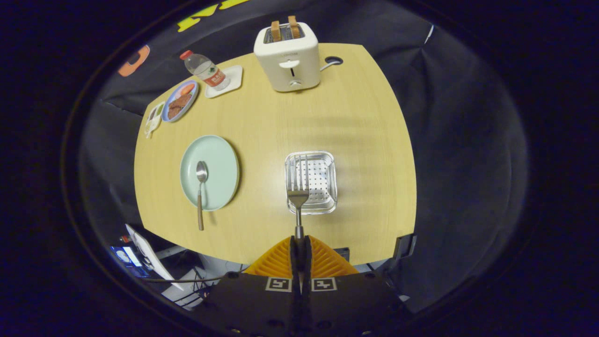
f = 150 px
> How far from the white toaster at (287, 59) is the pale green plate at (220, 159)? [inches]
11.8 inches
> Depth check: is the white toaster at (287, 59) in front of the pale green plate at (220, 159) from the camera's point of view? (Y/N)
Y
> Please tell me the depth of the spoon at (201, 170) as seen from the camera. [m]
0.328 metres
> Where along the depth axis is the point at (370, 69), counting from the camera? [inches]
12.7 inches
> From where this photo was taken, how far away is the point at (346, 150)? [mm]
318 millimetres
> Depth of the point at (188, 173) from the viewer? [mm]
334 millimetres
